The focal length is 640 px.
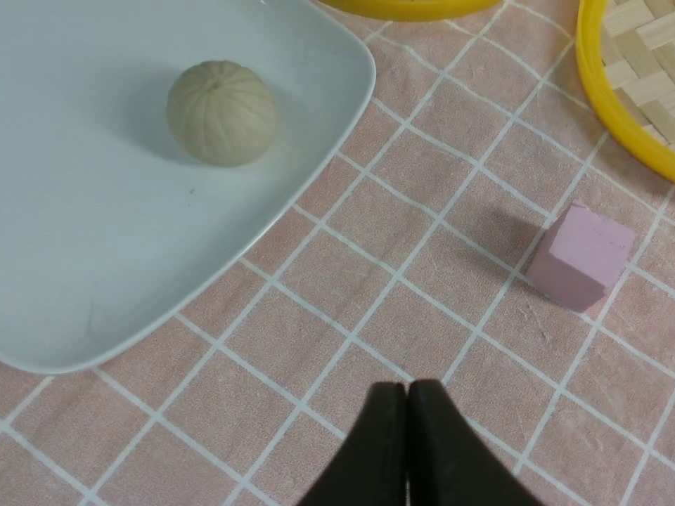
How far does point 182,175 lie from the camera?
1.085 ft

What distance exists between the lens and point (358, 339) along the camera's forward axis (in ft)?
1.008

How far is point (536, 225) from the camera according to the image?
33.9 cm

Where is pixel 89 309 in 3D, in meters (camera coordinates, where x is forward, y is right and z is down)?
(0.300, -0.113, 0.026)

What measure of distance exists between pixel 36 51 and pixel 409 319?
0.245m

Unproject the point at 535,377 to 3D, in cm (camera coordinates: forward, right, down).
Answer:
(30.5, 9.7, 6.1)

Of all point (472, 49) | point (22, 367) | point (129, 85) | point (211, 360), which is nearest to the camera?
point (22, 367)

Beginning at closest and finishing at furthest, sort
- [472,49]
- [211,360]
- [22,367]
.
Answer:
1. [22,367]
2. [211,360]
3. [472,49]

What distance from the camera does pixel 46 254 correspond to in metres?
0.310

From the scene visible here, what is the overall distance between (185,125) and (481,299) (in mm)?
167

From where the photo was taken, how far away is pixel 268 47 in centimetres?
36.7

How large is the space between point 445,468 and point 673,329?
28.5 centimetres

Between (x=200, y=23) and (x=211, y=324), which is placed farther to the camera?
(x=200, y=23)

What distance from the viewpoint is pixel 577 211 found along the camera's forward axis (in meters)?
0.304

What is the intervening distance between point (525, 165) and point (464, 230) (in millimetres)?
57

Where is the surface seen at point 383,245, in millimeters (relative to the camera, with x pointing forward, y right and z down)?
(329, 24, -4)

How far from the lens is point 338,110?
1.123ft

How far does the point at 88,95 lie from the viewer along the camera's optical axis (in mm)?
346

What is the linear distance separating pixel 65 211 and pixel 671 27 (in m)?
0.368

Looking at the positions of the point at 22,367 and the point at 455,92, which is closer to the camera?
the point at 22,367

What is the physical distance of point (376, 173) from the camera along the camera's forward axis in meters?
0.346

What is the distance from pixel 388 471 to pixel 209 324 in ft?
0.764
